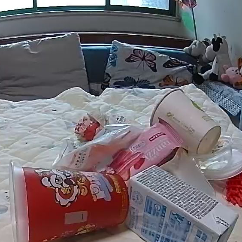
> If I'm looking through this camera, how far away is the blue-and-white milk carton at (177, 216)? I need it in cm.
About 21.9 cm.
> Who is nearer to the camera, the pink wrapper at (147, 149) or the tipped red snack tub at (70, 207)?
The tipped red snack tub.
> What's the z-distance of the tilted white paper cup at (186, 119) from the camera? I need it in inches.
About 13.7 in.
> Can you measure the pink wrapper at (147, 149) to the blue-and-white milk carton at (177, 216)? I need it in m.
About 0.114 m.
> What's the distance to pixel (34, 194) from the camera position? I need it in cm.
About 21.1 cm.
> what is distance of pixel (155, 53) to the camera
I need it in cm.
About 179.2 cm.
